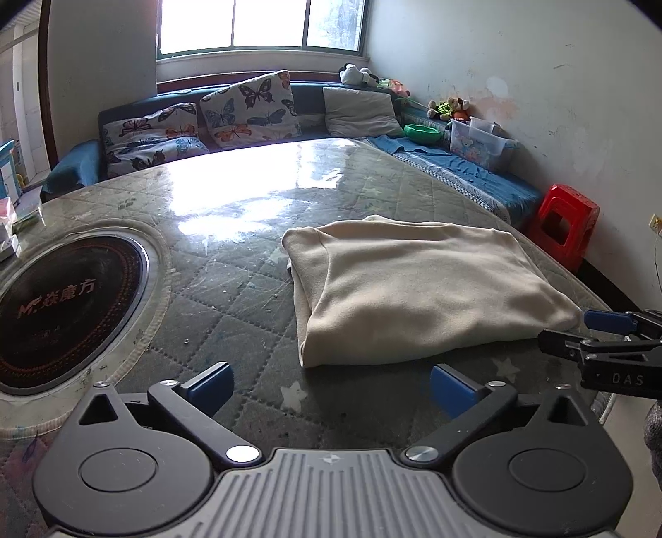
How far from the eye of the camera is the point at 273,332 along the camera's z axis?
9.14 inches

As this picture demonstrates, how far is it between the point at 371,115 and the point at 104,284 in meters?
2.287

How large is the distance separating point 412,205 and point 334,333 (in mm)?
289

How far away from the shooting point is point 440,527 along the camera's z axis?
0.136ft

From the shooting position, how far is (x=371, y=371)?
0.214m

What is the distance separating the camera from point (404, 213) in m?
0.398

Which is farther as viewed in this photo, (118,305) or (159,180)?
(159,180)

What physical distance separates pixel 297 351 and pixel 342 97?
2.263 meters

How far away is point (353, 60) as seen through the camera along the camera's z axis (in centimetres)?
250.4

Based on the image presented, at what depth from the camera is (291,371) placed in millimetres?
209

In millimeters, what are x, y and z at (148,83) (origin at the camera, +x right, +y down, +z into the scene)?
(-1197, -1348, 1377)

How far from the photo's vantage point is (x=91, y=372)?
0.579 ft

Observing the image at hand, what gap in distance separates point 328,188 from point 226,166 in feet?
0.661

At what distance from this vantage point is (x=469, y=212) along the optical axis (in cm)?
42.8

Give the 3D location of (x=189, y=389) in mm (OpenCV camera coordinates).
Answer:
(-50, 34, 95)

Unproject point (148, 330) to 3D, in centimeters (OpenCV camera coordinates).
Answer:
(-14.9, 3.2, 21.5)

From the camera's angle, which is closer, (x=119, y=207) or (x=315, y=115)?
(x=119, y=207)

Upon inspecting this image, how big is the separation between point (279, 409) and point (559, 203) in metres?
1.754

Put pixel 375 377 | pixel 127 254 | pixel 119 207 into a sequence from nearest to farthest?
pixel 375 377 → pixel 127 254 → pixel 119 207

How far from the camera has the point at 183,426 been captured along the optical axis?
69mm

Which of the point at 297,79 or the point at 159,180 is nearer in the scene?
the point at 159,180

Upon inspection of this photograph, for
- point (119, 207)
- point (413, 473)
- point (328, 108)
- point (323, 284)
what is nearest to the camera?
point (413, 473)

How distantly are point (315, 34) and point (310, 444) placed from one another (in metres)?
3.343
